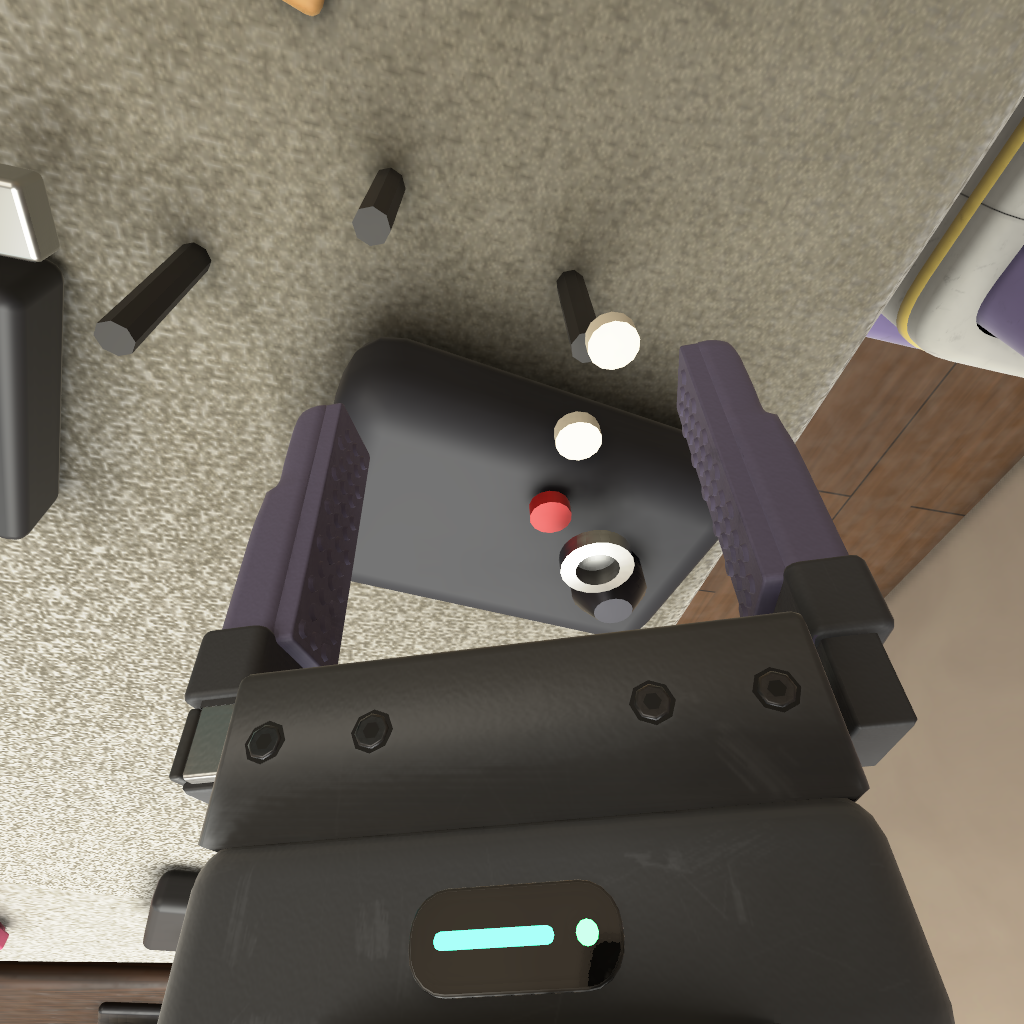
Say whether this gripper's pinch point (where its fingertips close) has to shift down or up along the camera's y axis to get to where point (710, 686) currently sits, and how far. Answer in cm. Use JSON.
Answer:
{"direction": "down", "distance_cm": 4.2}

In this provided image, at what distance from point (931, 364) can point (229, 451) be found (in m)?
1.28

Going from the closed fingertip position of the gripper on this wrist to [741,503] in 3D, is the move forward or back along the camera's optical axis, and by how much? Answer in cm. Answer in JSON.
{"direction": "back", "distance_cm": 3.7}

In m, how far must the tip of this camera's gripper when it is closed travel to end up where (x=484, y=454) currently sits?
0.15

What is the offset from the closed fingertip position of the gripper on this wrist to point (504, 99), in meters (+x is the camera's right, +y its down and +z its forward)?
(-0.003, -0.144, 0.115)

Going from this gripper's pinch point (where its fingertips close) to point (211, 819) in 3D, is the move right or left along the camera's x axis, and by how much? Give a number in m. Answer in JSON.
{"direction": "left", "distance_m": 0.033}

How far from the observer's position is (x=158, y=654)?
0.48 meters

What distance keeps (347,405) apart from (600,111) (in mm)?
162

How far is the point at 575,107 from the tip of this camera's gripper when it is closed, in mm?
187

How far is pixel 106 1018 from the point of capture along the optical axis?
52.93 inches

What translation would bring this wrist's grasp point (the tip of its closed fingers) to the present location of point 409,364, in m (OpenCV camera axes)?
(-0.047, -0.044, 0.145)

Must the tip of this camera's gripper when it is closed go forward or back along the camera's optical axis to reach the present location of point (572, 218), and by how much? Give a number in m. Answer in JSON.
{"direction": "forward", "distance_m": 0.146}

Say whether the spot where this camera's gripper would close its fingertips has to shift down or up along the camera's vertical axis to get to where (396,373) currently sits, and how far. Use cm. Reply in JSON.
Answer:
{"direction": "up", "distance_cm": 3.9}

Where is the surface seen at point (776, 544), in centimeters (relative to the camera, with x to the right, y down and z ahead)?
(3.8, 0.5, 8.6)

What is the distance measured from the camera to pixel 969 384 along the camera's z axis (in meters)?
1.18

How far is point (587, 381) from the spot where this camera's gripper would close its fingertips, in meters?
0.21

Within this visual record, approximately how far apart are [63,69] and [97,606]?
34.6cm

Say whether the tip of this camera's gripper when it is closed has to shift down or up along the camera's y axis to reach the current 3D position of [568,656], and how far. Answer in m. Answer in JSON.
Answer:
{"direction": "down", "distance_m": 0.040}

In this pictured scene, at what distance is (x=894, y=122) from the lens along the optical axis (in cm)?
25.4

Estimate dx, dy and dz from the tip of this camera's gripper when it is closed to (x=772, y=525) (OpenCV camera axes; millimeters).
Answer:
(38, 25, -41)
